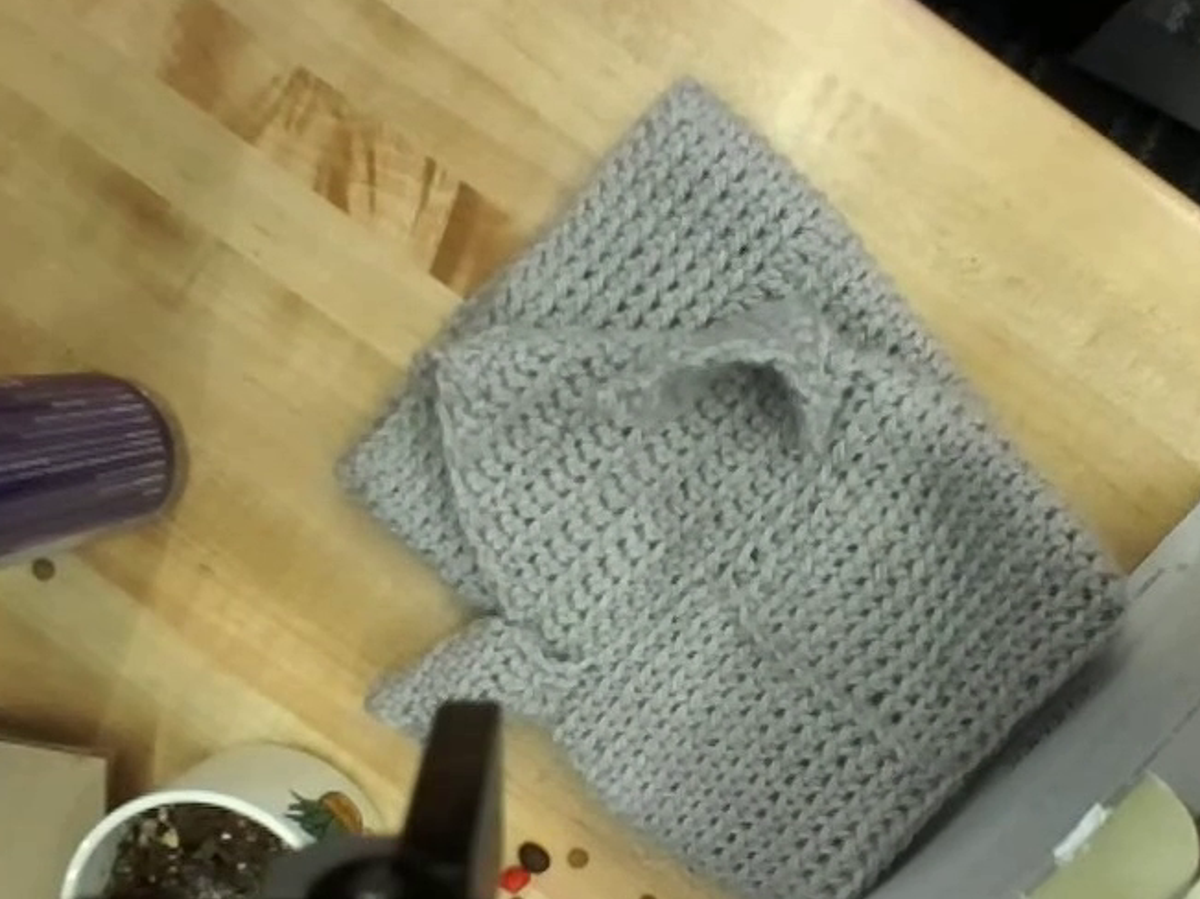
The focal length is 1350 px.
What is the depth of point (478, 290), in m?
0.377
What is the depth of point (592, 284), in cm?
36.2
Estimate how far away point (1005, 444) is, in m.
0.332
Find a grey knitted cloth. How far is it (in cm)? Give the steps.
Position in the image: (688, 463)
Edges: (456, 316), (949, 792)
Size in the image = √((949 - 456)² + (792 - 316)²) = 685 px
Physical size ≈ 18.5 cm
Distance from the camera = focal length × physical size / size in the image = 1350 × 18.5 / 685 = 36.5 cm
